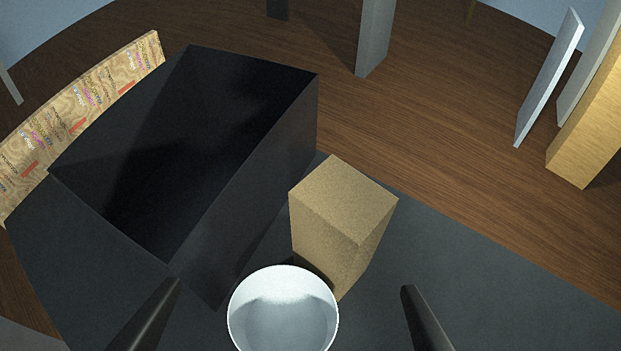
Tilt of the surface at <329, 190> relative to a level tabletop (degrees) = 0
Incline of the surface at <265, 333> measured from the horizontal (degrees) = 0
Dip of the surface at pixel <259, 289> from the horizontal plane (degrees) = 83
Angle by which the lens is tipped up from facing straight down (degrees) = 38
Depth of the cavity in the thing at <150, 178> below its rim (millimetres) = 175
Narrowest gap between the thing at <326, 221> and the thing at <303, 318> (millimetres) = 11
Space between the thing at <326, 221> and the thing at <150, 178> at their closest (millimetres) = 63
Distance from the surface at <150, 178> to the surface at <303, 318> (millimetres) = 371
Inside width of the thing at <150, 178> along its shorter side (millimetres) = 251
